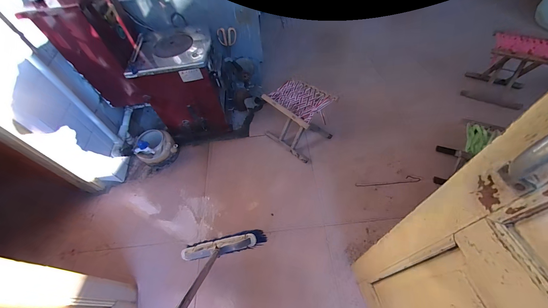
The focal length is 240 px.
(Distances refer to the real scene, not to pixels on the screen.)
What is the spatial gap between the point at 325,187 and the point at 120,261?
43.90 inches

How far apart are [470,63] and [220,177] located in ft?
5.972

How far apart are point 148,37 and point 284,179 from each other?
112.7 cm

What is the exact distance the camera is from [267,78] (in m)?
1.750

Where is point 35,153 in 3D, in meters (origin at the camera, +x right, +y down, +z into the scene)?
(-1.135, -0.001, 1.129)

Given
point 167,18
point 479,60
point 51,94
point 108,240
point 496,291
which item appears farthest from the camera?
point 479,60

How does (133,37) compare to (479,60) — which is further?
(479,60)

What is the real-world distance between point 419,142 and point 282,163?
0.821 metres

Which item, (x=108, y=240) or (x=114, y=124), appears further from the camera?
(x=114, y=124)

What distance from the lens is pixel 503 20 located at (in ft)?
4.554

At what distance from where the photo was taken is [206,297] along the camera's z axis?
3.378ft

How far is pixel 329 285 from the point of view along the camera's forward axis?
3.361 ft

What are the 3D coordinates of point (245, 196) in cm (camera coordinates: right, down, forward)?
(-17.0, 24.9, 139.5)

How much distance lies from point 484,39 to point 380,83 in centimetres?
67.0

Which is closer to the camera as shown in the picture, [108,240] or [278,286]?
[278,286]

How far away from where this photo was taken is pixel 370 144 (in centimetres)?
145.4

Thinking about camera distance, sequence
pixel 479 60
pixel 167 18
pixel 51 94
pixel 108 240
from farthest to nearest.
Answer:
pixel 479 60 > pixel 167 18 > pixel 108 240 > pixel 51 94

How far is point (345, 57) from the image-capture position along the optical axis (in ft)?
5.450

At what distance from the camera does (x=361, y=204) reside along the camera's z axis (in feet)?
4.082

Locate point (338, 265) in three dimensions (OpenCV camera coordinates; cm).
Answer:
(28.8, 49.8, 105.8)

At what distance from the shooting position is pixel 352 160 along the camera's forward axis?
1.402 meters

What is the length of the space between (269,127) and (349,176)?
57.2 centimetres

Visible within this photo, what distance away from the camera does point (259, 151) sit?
1469 mm
